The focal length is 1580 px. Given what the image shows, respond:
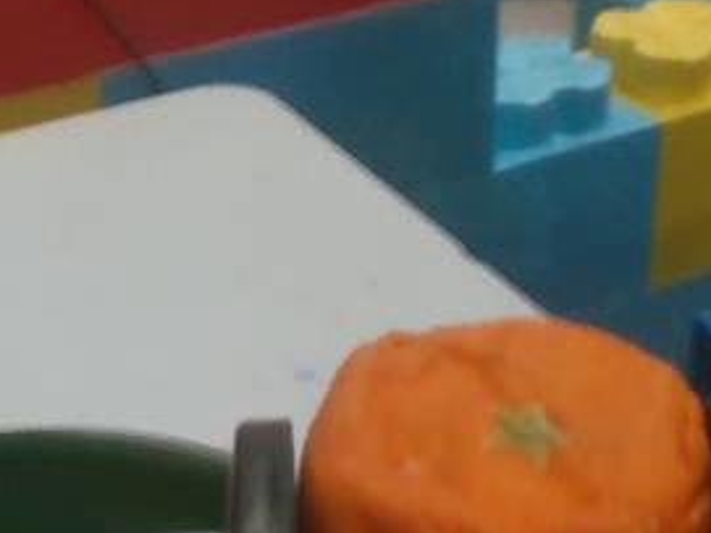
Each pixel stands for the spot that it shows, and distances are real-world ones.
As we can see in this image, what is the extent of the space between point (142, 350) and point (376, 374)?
355 millimetres

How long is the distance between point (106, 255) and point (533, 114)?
26.21 inches

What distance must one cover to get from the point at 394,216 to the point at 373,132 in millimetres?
500

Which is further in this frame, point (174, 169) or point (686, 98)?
point (686, 98)

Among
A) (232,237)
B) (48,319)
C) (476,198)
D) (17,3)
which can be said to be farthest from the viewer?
(476,198)

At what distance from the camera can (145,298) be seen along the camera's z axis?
556 mm

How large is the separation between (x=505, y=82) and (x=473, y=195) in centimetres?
10.7

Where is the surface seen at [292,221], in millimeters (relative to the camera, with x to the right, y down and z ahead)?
(-24, -17, 602)

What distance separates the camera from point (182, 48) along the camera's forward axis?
98.9 cm

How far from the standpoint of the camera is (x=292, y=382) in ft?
1.68

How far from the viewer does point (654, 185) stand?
1.27 meters

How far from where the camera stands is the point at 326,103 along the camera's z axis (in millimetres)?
1067

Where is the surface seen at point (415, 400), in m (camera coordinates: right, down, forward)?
(0.007, 0.015, 0.176)

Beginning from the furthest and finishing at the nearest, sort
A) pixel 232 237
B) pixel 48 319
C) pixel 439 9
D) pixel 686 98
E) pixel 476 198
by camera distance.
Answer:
pixel 686 98, pixel 476 198, pixel 439 9, pixel 232 237, pixel 48 319

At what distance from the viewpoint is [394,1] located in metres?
1.06

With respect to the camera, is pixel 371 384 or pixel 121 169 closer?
pixel 371 384

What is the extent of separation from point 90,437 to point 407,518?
0.28 metres

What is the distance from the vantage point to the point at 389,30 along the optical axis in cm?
106.7

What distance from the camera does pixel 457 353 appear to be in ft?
0.60

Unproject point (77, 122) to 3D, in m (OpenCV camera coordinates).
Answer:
(-0.121, -0.063, 0.681)

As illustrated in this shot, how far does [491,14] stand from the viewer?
1107 millimetres

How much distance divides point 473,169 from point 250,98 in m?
0.48
